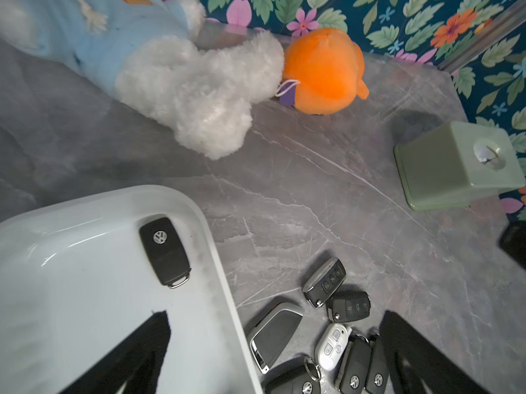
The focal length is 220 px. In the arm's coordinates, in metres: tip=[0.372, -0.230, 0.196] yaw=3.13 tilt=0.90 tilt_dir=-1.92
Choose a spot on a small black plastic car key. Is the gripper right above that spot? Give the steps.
Small black plastic car key: at (354, 367)
Where the gripper would land: (230, 304)
Offset right in the image ≈ 0.170 m
Offset up in the image ≈ -0.075 m
Image right, in the arm's axes = (cos(yaw), sin(yaw)) = (cos(3.13), sin(3.13)) = (-1.000, 0.012)
Image up, in the arm's axes = (-sin(yaw), cos(yaw)) = (-0.012, -1.000)
Move = offset right × image right + offset up × image up = 0.170 × (-1.000, 0.012) + (-0.075) × (-0.012, -1.000) = (-0.169, 0.077) m
Goal = tip + move = (0.372, -0.230) + (-0.169, 0.077) = (0.203, -0.153) m
Distance to move = √((-0.169)² + 0.077²) = 0.186 m
Lined up (within 0.02 m)? 0.186 ≥ 0.02, so no
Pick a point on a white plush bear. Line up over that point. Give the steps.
White plush bear: at (124, 43)
Where the gripper would land: (230, 304)
Offset right in the image ≈ -0.114 m
Offset up in the image ≈ 0.201 m
Image right, in the arm's axes = (cos(yaw), sin(yaw)) = (cos(3.13), sin(3.13)) = (-1.000, 0.012)
Image up, in the arm's axes = (-sin(yaw), cos(yaw)) = (-0.012, -1.000)
Move = offset right × image right + offset up × image up = -0.114 × (-1.000, 0.012) + 0.201 × (-0.012, -1.000) = (0.112, -0.202) m
Goal = tip + move = (0.372, -0.230) + (0.112, -0.202) = (0.484, -0.432) m
Distance to move = √(0.112² + (-0.202)²) = 0.231 m
Lined up already (within 0.02 m)? 0.231 ≥ 0.02, so no
